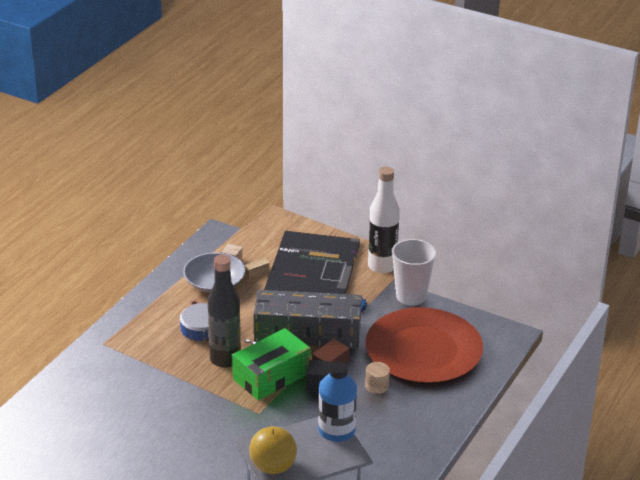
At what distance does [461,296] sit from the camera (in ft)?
11.374

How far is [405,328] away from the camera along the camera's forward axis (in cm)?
295.7

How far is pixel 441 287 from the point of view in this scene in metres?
3.483

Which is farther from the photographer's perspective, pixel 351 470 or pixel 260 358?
pixel 260 358

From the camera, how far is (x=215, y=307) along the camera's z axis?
2.782 metres

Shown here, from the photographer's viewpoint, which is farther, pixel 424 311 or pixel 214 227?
pixel 214 227

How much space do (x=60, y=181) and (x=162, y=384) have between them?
2260 millimetres

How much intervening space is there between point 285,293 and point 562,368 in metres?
0.563

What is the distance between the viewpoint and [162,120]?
5.287 meters

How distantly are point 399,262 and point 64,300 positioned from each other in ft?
5.693

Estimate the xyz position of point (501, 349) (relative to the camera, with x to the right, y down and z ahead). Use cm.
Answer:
(35.0, 21.1, 291.5)

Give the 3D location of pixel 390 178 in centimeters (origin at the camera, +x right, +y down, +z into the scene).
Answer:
(14.0, -12.2, 299.9)

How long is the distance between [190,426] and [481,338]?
59.7cm

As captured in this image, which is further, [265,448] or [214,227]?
[214,227]

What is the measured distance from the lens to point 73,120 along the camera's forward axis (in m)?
5.280

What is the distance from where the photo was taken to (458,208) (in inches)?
131.54

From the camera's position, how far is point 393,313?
2980 mm

